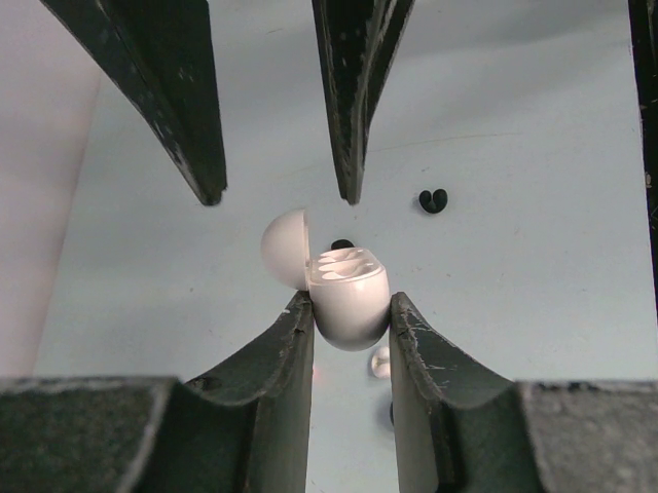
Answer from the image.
**The point at (0, 204) is how far from the smooth white case at pixel (349, 308)? Give it in inches. Tell me briefly.**
24.8 inches

**The point at (562, 159) is how far from the point at (377, 123)? Give it in inches. Tell me briefly.**
7.3 inches

**The point at (526, 227) is how far from the point at (273, 462)? Give it in inches. Tell me briefly.**
14.1 inches

**The point at (165, 223) is how far from the point at (358, 49)? Give it in inches. Tell me briefly.**
19.8 inches

